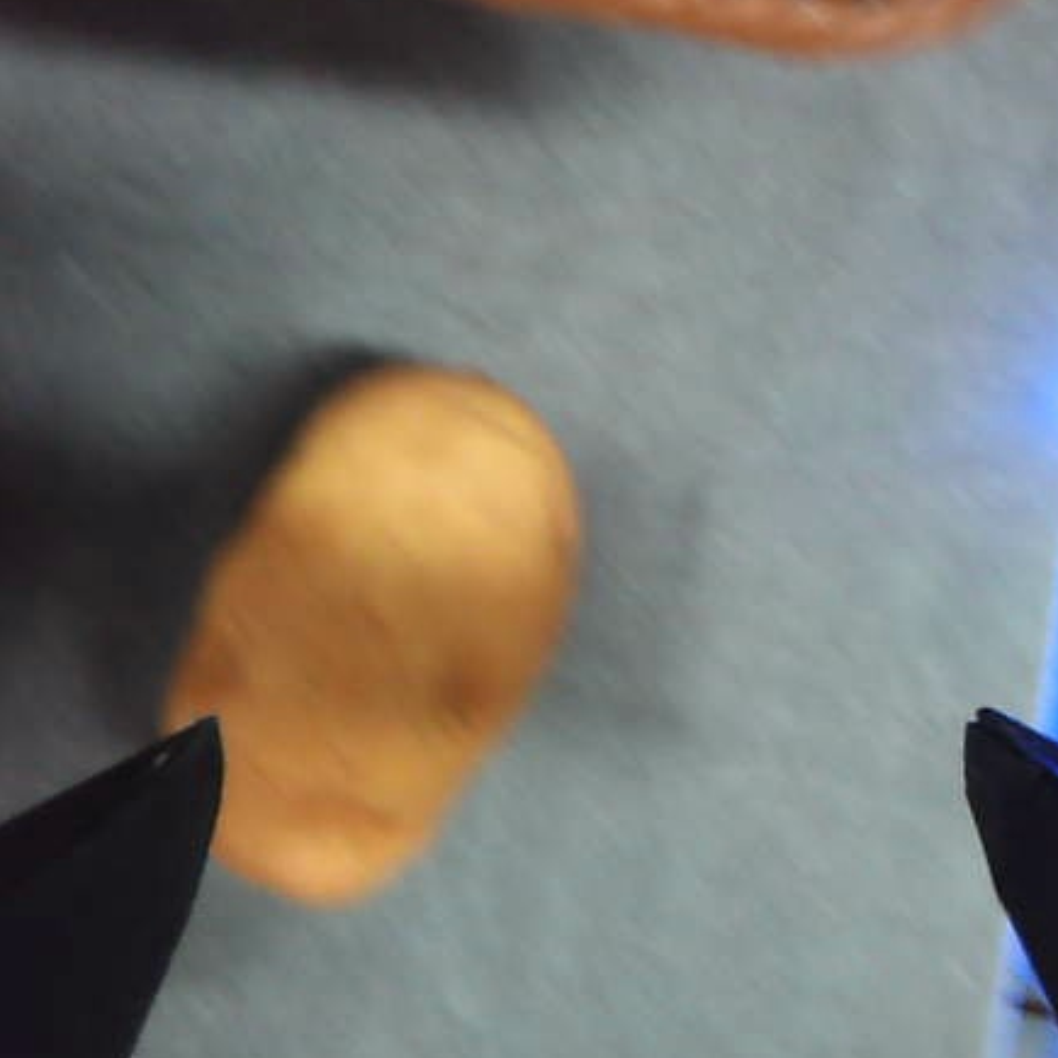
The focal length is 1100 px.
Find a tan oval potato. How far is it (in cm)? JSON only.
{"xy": [387, 594], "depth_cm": 17.8}
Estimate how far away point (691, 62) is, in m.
0.238
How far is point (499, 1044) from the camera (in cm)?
23.0
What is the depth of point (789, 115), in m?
0.239
